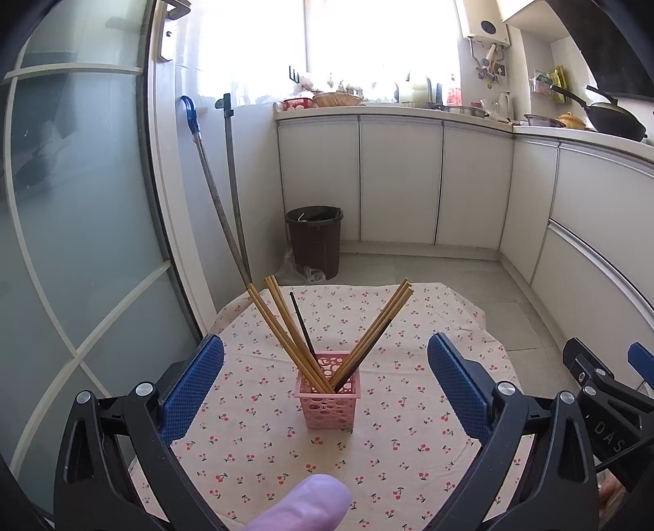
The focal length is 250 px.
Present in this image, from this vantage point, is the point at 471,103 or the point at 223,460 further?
the point at 471,103

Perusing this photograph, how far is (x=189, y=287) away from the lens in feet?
1.493

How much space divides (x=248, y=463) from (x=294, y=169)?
47.55 inches

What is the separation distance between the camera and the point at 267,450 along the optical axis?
0.277m

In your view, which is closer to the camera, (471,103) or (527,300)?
(527,300)

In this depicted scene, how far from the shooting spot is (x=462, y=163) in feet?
3.340

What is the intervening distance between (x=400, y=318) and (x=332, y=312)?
14.7 cm

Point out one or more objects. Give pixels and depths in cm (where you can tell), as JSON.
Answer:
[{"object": "pink holder", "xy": [329, 392]}, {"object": "cherry-print cloth", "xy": [262, 441], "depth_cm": 29.0}, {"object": "dark bin", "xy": [315, 241], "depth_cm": 105.7}]

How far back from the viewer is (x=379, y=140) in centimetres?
105.3

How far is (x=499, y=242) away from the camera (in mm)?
1162

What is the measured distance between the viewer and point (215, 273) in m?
0.719

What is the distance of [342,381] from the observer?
30.8 centimetres

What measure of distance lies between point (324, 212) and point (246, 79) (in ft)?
2.399

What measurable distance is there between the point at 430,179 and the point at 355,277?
0.603m

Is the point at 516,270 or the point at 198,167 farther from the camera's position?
the point at 516,270

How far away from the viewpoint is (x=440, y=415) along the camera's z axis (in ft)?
1.014

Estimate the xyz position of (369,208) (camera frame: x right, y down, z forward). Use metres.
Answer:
(0.213, -0.293, 1.224)

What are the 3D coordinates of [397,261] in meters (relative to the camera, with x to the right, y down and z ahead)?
(0.369, -0.027, 1.279)
